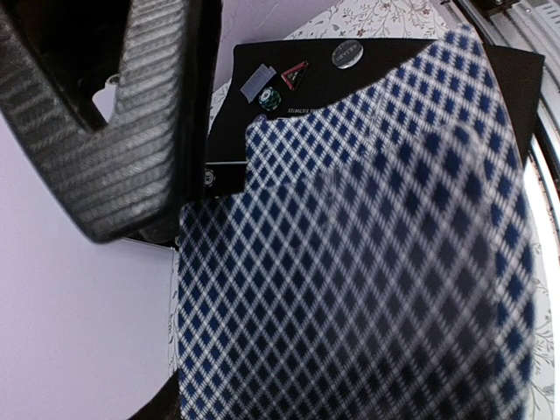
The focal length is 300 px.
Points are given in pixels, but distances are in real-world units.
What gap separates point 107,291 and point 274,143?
2.065 ft

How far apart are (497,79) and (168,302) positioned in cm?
74.8

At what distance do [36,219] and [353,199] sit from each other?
2.139 feet

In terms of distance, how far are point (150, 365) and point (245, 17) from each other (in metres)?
0.856

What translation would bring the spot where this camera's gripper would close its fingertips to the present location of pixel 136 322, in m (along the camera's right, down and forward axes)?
(-0.312, 0.206, 0.483)

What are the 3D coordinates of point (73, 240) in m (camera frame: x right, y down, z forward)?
(-0.427, 0.071, 0.520)

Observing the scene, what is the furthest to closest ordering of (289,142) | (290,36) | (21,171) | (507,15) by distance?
(290,36), (21,171), (507,15), (289,142)

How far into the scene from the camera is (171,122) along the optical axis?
0.143 ft

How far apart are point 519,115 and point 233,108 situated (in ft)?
1.946

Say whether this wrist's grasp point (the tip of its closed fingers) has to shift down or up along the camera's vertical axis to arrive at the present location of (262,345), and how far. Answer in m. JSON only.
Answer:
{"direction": "up", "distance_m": 0.024}

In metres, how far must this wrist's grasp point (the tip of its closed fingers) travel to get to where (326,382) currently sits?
0.050

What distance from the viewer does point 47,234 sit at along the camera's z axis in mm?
479

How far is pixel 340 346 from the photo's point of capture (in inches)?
1.93

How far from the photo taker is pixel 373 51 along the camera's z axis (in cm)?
42.8

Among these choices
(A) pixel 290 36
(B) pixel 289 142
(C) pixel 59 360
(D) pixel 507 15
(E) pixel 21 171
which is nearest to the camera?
(B) pixel 289 142

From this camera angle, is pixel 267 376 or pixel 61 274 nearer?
pixel 267 376

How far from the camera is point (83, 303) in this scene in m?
0.500

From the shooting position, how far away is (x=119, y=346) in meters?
0.526

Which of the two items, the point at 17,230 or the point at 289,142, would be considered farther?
the point at 17,230

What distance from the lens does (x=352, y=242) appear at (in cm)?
5.1

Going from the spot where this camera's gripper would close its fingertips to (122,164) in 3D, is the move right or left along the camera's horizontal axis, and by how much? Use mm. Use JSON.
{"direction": "left", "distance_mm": 25}

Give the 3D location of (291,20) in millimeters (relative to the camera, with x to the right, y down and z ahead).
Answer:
(34, -447, 625)

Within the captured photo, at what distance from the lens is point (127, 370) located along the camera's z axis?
1.700 feet

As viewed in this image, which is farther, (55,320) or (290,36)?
(290,36)

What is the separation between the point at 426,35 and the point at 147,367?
83.0 cm

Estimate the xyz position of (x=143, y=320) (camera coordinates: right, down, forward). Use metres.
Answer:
(-0.301, 0.256, 0.587)

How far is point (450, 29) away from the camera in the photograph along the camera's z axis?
1.114 feet
